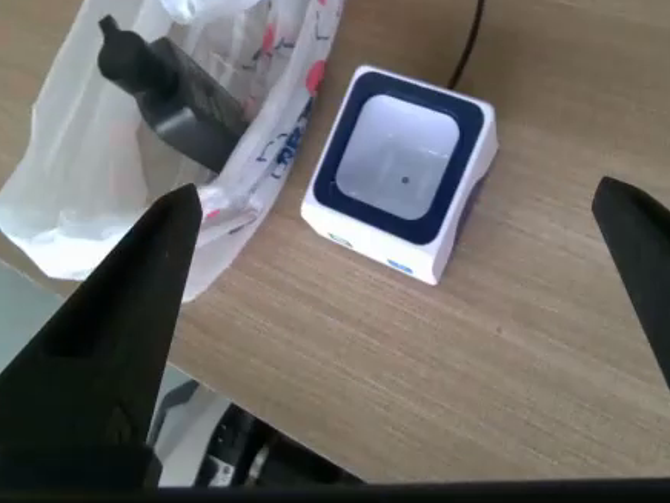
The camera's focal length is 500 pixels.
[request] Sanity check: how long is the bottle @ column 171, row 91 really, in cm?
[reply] 10.6 cm, roughly.
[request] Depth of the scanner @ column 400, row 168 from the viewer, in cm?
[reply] The depth is 31.4 cm.
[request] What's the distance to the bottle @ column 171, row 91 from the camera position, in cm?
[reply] Roughly 31.1 cm.
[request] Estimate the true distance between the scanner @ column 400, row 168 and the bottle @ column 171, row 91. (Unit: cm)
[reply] Around 15.0 cm, point to point.
